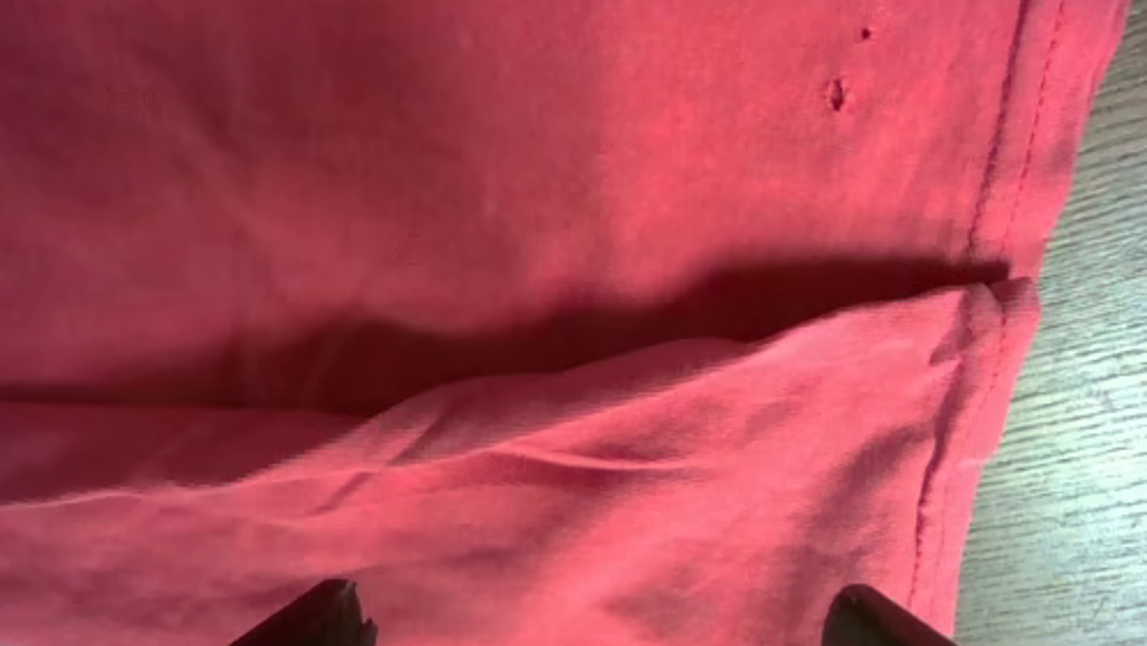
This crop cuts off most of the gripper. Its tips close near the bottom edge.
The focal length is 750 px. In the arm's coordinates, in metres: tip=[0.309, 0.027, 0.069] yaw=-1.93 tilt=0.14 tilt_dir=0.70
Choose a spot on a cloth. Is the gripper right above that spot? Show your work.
Cloth: pixel (448, 266)
Spot straight below the gripper: (634, 398)
Error right in the image ≈ -0.041 m
Error up in the image ≈ 0.026 m
Image right, in the arm's axes = (cos(yaw), sin(yaw)) = (cos(-1.93), sin(-1.93)) = (-0.352, -0.936)
Image up, in the arm's axes = (-sin(yaw), cos(yaw)) = (0.936, -0.352)
Move = error right × image right + error up × image up = -0.041 × (-0.352, -0.936) + 0.026 × (0.936, -0.352) = (0.039, 0.029) m
Target = tip + move = (0.309, 0.027) + (0.039, 0.029) = (0.348, 0.056) m
Length of the move = √(0.039² + 0.029²) = 0.049 m
Lined up (within 0.02 m)? 0.049 ≥ 0.02, so no
